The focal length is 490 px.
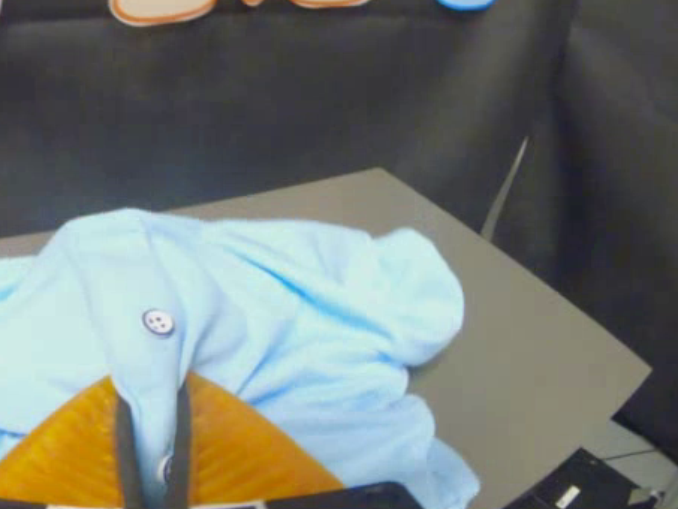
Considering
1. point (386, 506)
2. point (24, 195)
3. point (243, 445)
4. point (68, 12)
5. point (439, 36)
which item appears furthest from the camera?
point (439, 36)

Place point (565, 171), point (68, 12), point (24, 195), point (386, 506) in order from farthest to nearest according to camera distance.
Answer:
point (565, 171) → point (24, 195) → point (68, 12) → point (386, 506)

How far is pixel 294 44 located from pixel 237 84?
89 mm

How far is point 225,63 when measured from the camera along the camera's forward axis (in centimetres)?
48.9

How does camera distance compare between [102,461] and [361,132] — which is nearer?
[102,461]

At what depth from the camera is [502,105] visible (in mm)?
823

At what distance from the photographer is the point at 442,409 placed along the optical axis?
225mm

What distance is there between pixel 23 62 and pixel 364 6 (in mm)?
412

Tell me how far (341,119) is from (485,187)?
0.432m

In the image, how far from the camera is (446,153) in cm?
80.9

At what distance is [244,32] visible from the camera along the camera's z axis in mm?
475

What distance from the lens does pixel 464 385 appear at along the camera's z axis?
239 millimetres

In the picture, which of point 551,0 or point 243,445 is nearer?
point 243,445

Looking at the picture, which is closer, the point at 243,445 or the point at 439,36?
the point at 243,445

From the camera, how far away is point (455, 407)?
0.226 meters

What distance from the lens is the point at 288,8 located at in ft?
1.587

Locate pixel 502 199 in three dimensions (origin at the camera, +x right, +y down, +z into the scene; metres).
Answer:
(0.363, -0.117, 1.027)

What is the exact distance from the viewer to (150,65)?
445mm

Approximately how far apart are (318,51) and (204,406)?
0.531 m

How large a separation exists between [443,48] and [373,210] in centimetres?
44.5

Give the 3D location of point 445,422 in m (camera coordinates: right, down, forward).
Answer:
(0.056, 0.091, 0.218)

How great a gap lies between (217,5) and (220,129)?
0.169 meters

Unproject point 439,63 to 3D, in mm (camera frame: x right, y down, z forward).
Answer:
(168, -309, 676)
